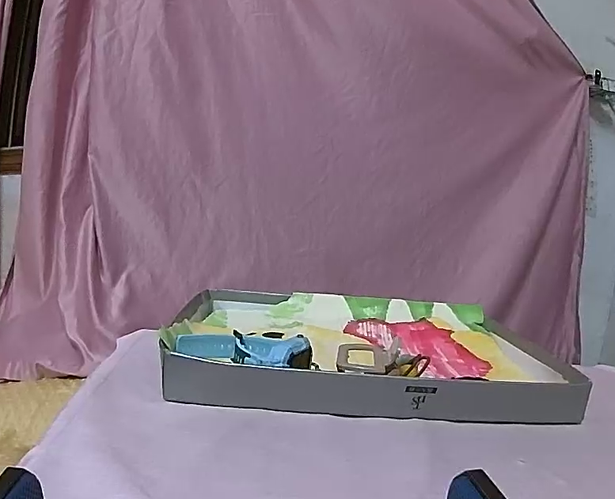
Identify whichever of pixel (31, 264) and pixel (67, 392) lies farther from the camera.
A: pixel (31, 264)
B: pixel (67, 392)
A
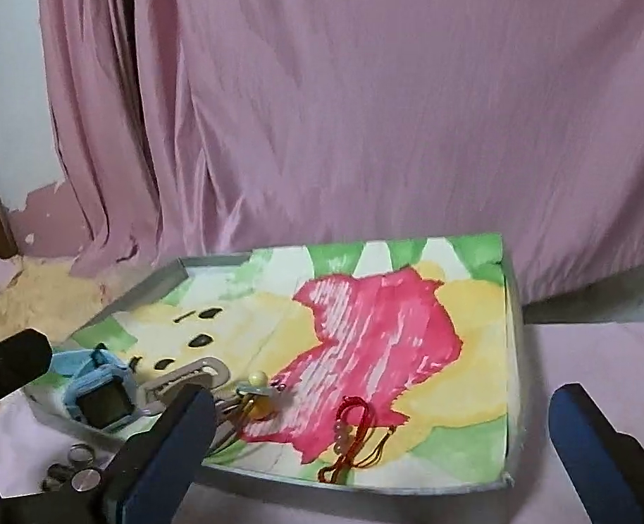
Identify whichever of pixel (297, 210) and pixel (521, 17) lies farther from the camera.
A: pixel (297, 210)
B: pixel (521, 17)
A
